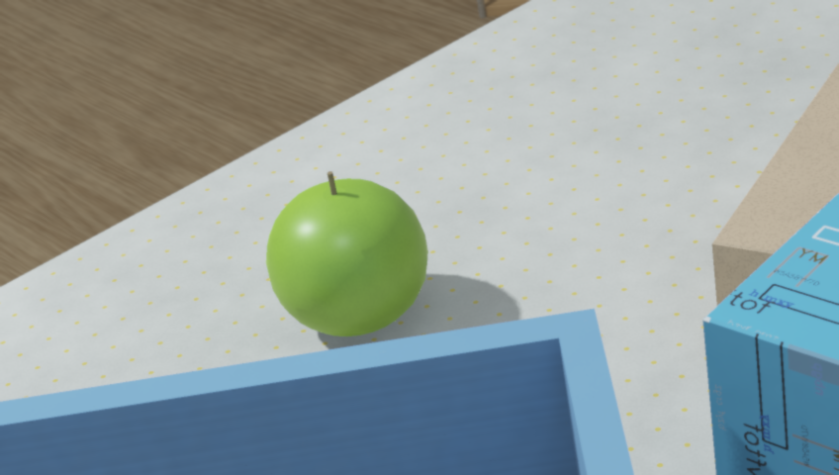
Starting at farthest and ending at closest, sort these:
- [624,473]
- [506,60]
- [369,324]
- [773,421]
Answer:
1. [506,60]
2. [369,324]
3. [773,421]
4. [624,473]

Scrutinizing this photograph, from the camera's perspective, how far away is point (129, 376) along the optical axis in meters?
0.795

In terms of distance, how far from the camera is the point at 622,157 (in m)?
0.884

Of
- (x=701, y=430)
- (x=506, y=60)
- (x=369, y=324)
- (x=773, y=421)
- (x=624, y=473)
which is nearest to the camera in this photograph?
(x=624, y=473)

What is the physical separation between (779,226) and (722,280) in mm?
29

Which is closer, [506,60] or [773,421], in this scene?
[773,421]

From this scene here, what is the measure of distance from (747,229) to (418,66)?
32.4 centimetres

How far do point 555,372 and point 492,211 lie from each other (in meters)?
0.377

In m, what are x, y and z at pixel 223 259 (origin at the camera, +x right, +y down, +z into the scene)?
(-0.090, 0.010, 0.862)

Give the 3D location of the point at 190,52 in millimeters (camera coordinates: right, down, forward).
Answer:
(-301, -243, 2481)

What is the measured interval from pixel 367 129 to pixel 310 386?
0.468 meters

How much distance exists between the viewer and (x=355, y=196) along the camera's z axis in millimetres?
771

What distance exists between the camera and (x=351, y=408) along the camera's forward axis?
0.491 meters

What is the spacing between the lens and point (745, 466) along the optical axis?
49.8 centimetres

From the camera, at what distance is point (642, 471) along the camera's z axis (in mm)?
695

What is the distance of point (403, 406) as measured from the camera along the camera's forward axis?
491 mm

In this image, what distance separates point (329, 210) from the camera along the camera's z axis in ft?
2.510

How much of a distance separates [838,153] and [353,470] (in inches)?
12.44

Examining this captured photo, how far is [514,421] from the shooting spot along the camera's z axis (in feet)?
1.628

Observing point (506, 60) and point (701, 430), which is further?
point (506, 60)

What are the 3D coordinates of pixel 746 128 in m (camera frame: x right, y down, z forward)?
(0.154, -0.052, 0.890)

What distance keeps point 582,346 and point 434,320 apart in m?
0.320
